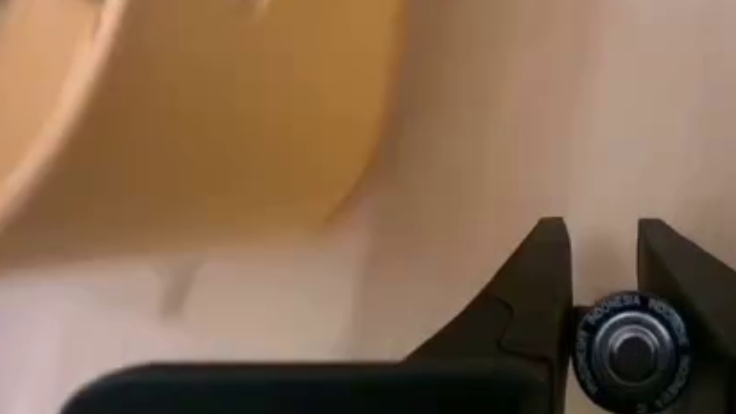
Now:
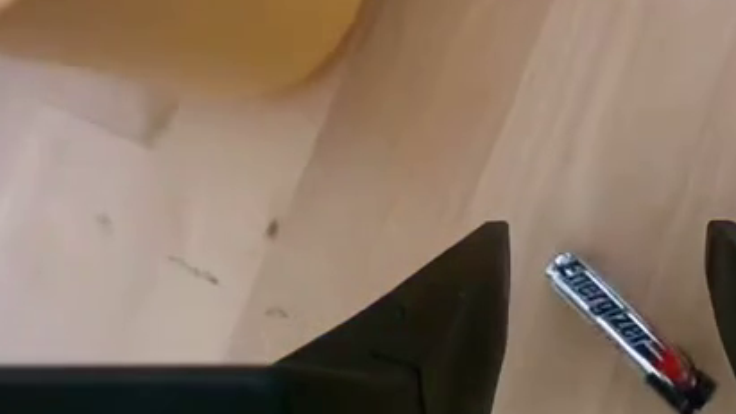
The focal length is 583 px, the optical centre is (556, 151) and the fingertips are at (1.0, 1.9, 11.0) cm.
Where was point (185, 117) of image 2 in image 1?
[211, 276]
